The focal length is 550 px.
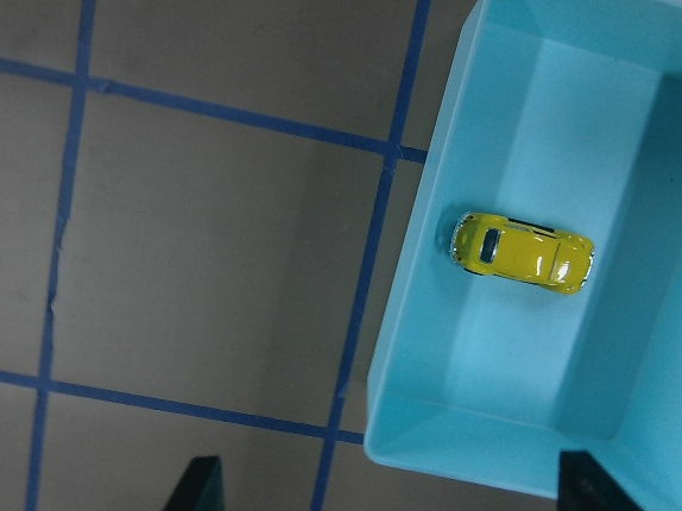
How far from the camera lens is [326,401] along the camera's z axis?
0.477 meters

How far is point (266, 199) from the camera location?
448mm

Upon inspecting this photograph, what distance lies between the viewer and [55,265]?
0.453m

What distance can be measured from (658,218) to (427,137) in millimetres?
203

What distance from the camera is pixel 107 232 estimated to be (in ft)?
1.477

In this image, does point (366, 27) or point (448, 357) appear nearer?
point (366, 27)

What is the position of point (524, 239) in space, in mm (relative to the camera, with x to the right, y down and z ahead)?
(137, -12, 413)

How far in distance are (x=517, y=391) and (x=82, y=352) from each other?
1.216 ft

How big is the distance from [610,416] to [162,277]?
15.82 inches

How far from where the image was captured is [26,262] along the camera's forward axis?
452 millimetres

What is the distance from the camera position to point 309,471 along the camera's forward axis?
1.598ft

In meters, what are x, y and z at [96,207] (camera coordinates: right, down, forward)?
(-0.196, -0.039, 0.447)

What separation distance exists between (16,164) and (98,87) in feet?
0.298

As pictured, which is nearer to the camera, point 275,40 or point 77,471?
point 275,40

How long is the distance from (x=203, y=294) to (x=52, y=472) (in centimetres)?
21.2

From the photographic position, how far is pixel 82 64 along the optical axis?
1.407 ft

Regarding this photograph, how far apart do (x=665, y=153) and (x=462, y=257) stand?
18.9cm

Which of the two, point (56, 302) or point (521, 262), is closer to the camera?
point (521, 262)

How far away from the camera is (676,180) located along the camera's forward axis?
0.448 m

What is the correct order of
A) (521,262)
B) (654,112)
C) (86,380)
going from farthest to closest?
(86,380) → (654,112) → (521,262)

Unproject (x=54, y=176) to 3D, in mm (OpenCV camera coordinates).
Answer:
(-228, -63, 442)

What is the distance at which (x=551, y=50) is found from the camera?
431 mm

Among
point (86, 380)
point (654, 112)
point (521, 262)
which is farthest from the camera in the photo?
point (86, 380)
